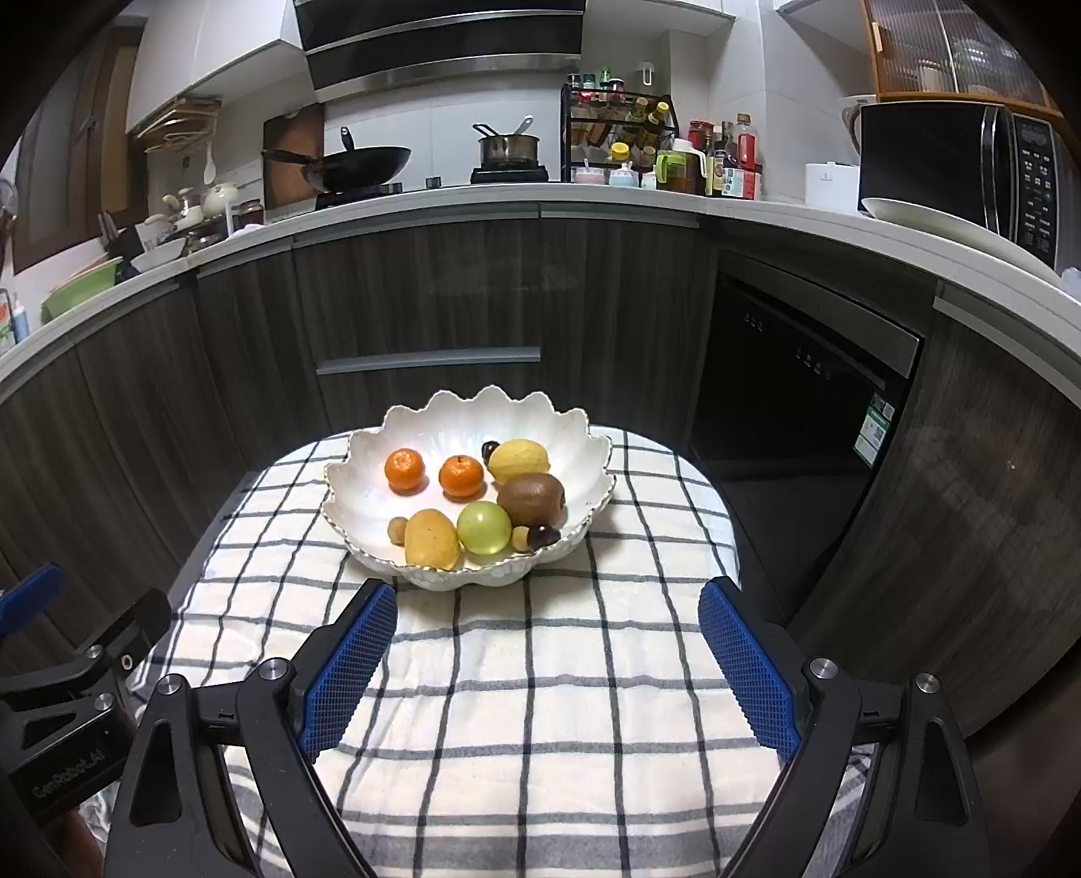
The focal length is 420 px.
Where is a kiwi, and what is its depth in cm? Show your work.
Location: (534, 498)
Opposite edges: (497, 500), (564, 500)
Span in pixels = 564 - 497 = 67 px
Real span: about 6.1 cm
Depth = focal length * real span / span in pixels = 420 * 6.1 / 67 = 38.2 cm
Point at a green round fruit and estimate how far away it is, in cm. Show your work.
Location: (482, 523)
Opposite edges: (457, 527), (511, 527)
Span in pixels = 511 - 457 = 54 px
Real span: about 4.7 cm
Depth = focal length * real span / span in pixels = 420 * 4.7 / 54 = 36.6 cm
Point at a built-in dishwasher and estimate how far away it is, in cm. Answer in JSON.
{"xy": [805, 376], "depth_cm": 54.8}
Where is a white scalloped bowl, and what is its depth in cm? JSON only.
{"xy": [452, 425], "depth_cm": 50.1}
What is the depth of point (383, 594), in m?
0.096
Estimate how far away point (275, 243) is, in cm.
74.1
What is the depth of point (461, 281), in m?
0.858
